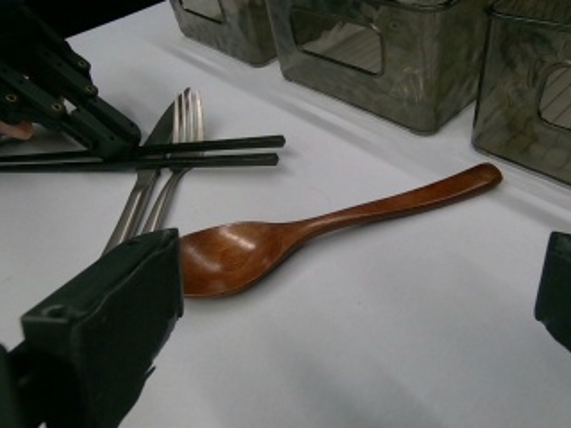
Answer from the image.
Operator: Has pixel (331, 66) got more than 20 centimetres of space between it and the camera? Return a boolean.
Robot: True
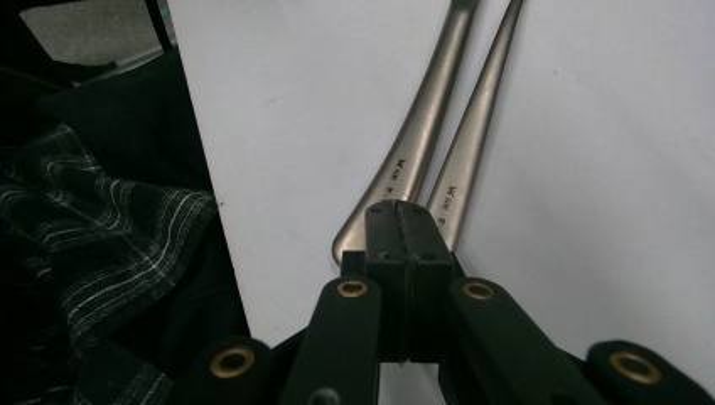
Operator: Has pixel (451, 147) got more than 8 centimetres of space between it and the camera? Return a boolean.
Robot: True
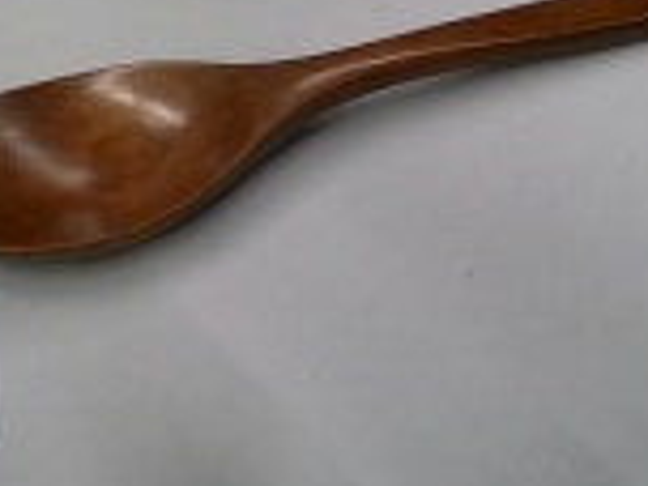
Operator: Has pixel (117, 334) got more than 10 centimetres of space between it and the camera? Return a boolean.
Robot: True
